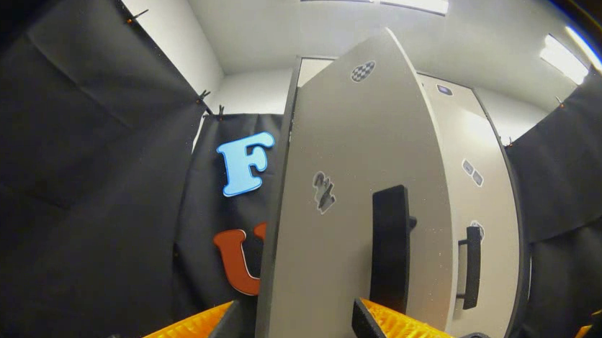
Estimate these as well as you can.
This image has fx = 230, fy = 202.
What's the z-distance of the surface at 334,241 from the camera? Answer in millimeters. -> 259 millimeters.
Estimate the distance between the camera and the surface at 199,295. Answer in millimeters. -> 773 millimeters.
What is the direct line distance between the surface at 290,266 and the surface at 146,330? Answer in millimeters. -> 755 millimeters.
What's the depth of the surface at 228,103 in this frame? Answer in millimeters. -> 1803 millimeters.
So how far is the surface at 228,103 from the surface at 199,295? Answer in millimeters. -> 1598 millimeters.
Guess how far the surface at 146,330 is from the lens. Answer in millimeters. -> 493 millimeters.
